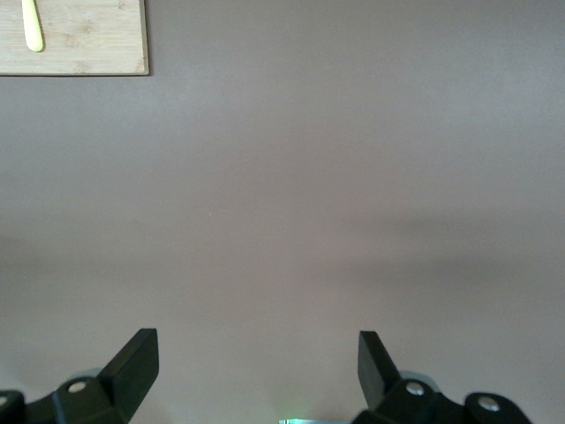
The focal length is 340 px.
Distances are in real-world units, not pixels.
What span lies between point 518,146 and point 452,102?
5.07 inches

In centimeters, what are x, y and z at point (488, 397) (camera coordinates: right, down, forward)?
(5.9, 5.3, 9.7)

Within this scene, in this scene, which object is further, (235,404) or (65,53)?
(235,404)

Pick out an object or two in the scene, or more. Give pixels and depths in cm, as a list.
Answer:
- cutting board (89, 40): 50.7 cm

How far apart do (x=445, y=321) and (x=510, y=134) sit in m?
0.330

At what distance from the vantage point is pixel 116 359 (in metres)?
0.119

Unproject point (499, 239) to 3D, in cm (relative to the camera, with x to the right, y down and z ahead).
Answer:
(35.9, 4.4, 56.7)

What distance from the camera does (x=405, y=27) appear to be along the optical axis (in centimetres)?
50.1

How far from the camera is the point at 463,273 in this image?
0.582 meters

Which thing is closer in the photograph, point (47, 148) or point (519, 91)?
point (519, 91)

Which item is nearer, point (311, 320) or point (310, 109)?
point (310, 109)

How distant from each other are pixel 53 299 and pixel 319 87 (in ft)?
1.965

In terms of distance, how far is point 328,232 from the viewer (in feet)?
1.882

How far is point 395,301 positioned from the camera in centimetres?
59.8

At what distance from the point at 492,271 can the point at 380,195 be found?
238 millimetres

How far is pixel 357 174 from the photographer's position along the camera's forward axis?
1.808 ft

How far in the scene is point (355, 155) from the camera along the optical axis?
0.544 metres

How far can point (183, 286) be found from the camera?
604mm
